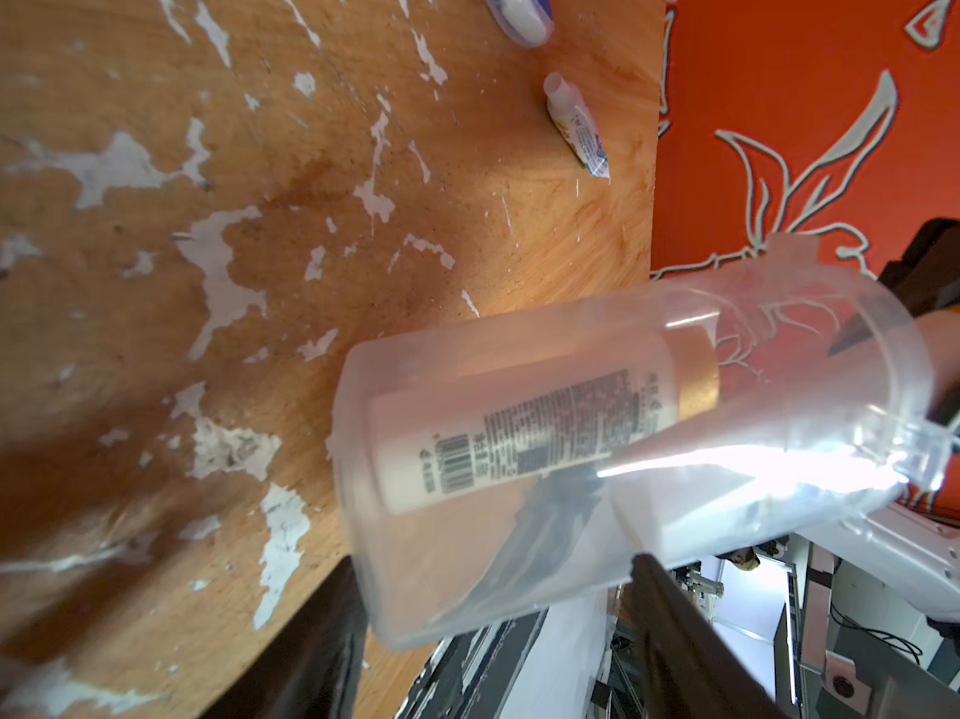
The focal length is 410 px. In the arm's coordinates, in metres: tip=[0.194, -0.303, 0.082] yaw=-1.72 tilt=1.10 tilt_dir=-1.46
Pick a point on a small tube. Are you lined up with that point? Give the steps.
Small tube: pixel (569, 112)
Where the gripper would land if it went straight down: (311, 495)
Error right in the image ≈ 0.167 m
Error up in the image ≈ 0.135 m
Image right, in the arm's axes = (cos(yaw), sin(yaw)) = (cos(-1.72), sin(-1.72)) = (-0.149, -0.989)
Image up, in the arm's axes = (-sin(yaw), cos(yaw)) = (0.989, -0.149)
Move = error right · image right + error up · image up = 0.167 · (-0.149, -0.989) + 0.135 · (0.989, -0.149) = (0.109, -0.185) m
Target = tip + move = (0.194, -0.303) + (0.109, -0.185) = (0.303, -0.488) m
Length of the move = √(0.109² + (-0.185)²) = 0.215 m
Lined up (within 0.02 m)? 0.215 ≥ 0.02, so no
